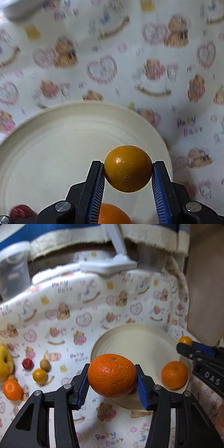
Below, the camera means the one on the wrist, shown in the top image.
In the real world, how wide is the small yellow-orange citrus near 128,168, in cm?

2.7 centimeters.

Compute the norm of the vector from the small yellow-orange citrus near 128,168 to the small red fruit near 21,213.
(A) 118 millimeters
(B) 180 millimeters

A

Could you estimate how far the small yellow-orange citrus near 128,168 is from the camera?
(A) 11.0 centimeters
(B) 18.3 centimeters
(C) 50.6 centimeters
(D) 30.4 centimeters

A

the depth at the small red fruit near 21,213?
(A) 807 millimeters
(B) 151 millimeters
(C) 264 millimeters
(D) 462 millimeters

B

